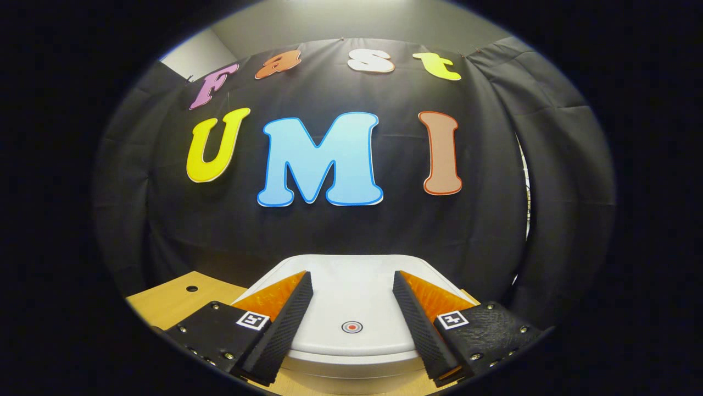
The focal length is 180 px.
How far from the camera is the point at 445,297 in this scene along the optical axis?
92 mm

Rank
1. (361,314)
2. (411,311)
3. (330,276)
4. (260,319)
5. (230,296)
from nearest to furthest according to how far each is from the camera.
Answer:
(260,319) → (411,311) → (361,314) → (330,276) → (230,296)

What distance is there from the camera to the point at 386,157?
45.0cm

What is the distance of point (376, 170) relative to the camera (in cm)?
44.8

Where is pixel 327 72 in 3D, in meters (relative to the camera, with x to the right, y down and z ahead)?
(-0.090, -0.538, 0.457)

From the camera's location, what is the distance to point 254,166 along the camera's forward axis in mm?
448

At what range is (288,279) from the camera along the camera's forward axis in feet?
0.428

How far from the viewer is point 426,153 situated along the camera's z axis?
1.510ft

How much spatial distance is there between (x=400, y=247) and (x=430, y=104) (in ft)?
1.783

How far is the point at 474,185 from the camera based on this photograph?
491 millimetres

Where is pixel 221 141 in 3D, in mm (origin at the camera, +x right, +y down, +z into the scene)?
(-450, -241, 435)

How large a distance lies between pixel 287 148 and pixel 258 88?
1.225 ft

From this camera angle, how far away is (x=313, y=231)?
1.515ft

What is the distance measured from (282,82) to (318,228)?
60.5 centimetres

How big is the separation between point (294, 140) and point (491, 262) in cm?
82.4

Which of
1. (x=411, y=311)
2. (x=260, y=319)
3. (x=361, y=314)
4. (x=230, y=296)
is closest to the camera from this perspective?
(x=260, y=319)

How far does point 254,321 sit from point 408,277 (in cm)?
12.6

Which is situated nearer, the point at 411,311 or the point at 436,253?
the point at 411,311

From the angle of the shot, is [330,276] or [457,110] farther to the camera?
[457,110]

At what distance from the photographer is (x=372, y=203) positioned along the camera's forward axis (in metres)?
0.438

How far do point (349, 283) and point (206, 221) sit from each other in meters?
0.585

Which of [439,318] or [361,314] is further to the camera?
[361,314]

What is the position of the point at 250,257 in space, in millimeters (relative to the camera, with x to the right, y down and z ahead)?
(-330, 197, 469)
